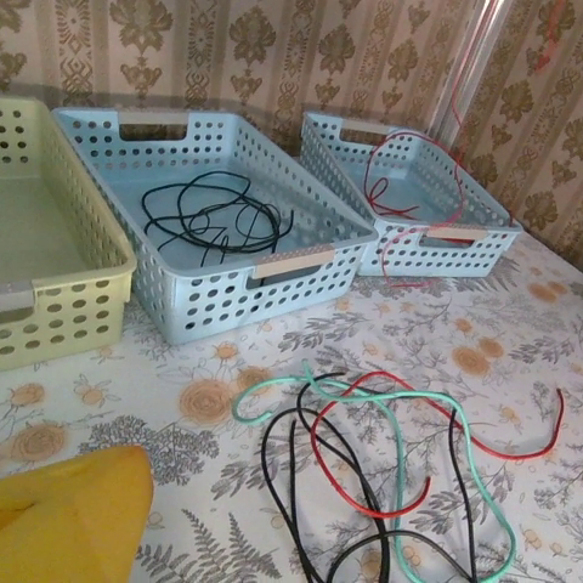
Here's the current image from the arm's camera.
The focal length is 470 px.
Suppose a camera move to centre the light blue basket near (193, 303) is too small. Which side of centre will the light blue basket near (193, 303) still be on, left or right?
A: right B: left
B: left
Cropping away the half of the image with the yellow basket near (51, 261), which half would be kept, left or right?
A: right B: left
A: right
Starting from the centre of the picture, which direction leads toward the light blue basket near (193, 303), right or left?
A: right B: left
B: left
